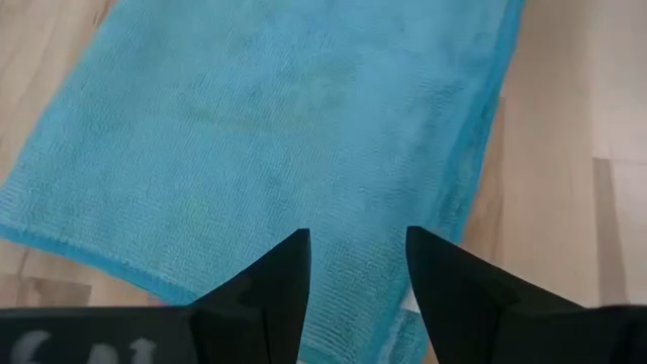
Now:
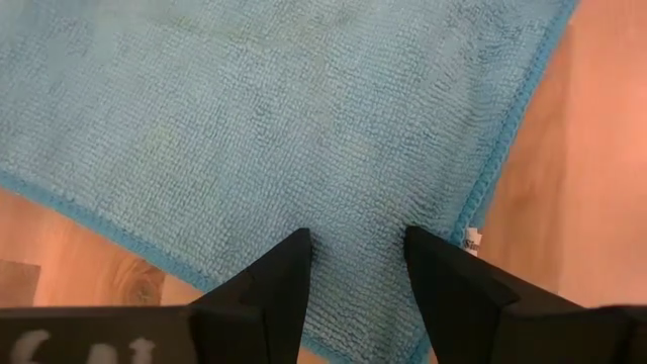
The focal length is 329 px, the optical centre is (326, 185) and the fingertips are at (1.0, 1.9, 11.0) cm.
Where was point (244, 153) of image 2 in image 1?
[261, 213]
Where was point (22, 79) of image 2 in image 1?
[82, 171]
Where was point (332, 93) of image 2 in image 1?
[326, 163]
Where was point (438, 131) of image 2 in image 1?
[410, 187]
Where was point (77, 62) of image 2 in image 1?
[122, 153]
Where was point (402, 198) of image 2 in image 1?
[387, 239]
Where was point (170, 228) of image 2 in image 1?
[207, 278]
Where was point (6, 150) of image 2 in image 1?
[72, 228]
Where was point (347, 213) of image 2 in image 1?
[345, 254]
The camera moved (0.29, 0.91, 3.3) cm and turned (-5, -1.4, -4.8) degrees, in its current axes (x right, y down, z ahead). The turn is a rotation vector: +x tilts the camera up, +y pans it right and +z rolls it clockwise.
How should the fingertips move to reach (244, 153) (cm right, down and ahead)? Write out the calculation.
In image 1: (261, 213)
Lens distortion: small
With the camera's turn undone = (261, 213) rotated by (5, 1.4, 4.8) degrees = (269, 179)
Disparity in y = 179 - 153 = 26 px
Pixels from centre = 179 - 185 = -6 px
Depth = (focal length * move down - pixels from centre * move ahead) / disparity = (329 * 0.91 - (-6) * 3.3) / 26 = (299.39 - (-19.8)) / 26 = 319.19 / 26 = 12.3 cm
Right of the camera = (x - centre x) * depth / focal length = (244 - 326) * 12.3 / 329 = -3.1 cm
Down from the camera = (y - centre y) * depth / focal length = (153 - 185) * 12.3 / 329 = -1.2 cm
Offset = (right, down, depth) - fingertips = (-3.1, -1.2, 12.3) - (1.0, 1.9, 11.0) = (-4.1, -3.1, 1.3) cm
Between the fingers? no
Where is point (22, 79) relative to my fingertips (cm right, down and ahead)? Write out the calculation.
In image 1: (82, 171)
Lens distortion: small
With the camera's turn undone = (82, 171) rotated by (5, 1.4, 4.8) degrees = (95, 123)
Disparity in x = 95 - 22 = 73 px
Pixels from centre = 95 - 326 = -231 px
Depth = (focal length * move right - pixels from centre * move ahead) / disparity = (329 * 0.29 - (-231) * 3.3) / 73 = (95.41 - (-762.3)) / 73 = 857.71 / 73 = 11.7 cm
Right of the camera ~ -11.0 cm
Down from the camera ~ -3.8 cm
Offset = (right, down, depth) - fingertips = (-11.0, -3.8, 11.7) - (1.0, 1.9, 11.0) = (-12.0, -5.7, 0.7) cm
Between the fingers? no
